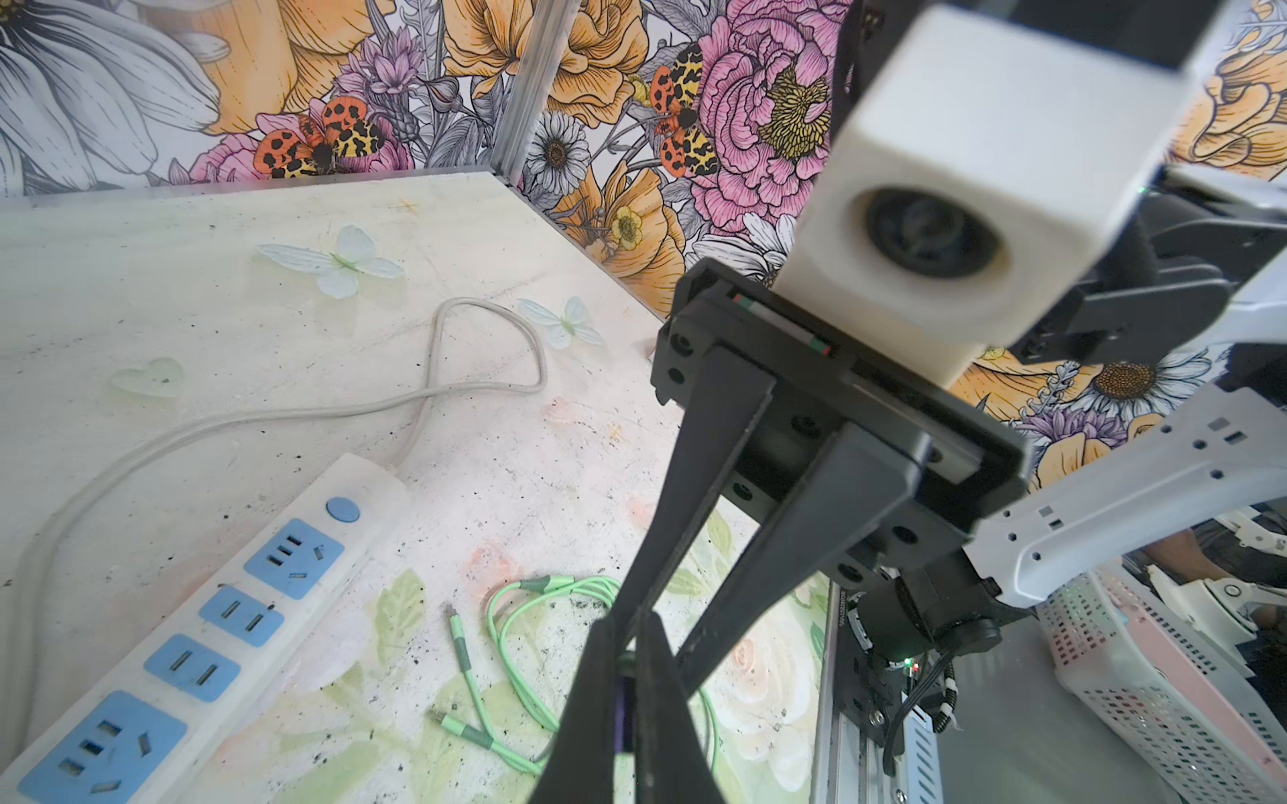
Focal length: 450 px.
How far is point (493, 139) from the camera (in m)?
0.76
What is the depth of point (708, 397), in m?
0.12
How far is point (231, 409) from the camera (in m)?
0.31
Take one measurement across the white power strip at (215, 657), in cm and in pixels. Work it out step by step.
Real size ≈ 5.4 cm
Edges: (174, 613), (254, 699)
Apparent size = √((254 − 174)² + (699 − 613)²) = 117 px
